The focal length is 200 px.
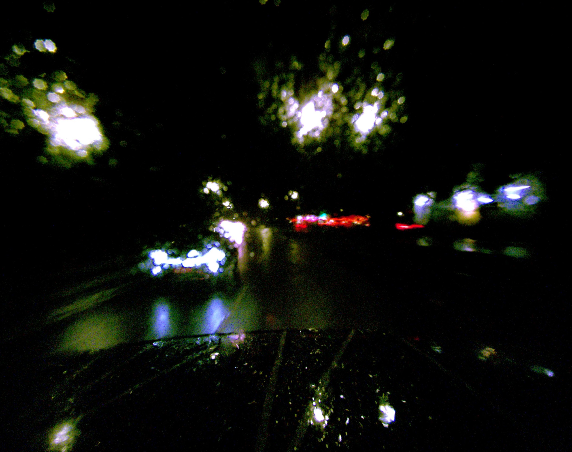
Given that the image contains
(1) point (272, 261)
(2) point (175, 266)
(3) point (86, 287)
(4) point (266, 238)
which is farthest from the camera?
(4) point (266, 238)

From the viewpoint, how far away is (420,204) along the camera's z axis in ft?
121

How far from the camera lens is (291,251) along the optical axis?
39.9 ft

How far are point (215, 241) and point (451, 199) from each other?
39.1 meters

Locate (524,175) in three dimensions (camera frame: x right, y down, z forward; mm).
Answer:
(14605, -3106, 12572)

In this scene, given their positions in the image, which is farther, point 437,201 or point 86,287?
point 437,201

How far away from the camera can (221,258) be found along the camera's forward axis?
598 centimetres

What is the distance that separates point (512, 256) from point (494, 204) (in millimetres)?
26751

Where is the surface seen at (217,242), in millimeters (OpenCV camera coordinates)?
(-2473, 598, 7308)

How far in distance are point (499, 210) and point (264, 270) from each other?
34705mm

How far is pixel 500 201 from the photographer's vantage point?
1046 inches

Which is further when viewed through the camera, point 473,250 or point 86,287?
point 473,250

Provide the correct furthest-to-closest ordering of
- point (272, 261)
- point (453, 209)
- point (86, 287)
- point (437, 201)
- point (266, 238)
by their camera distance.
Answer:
point (437, 201), point (453, 209), point (266, 238), point (272, 261), point (86, 287)

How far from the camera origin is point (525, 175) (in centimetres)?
1256

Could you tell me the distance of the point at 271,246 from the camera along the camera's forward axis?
52.4 feet

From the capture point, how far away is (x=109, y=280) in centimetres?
704

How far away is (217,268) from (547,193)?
36876 mm

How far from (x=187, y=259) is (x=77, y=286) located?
441cm

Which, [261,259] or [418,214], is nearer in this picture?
[261,259]

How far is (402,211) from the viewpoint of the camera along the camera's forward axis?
22.7 meters

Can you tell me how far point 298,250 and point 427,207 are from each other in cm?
3508

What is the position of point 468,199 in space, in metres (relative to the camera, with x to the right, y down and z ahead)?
(27.05, -4.00, 30.42)

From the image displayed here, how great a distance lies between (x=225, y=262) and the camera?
6253 mm
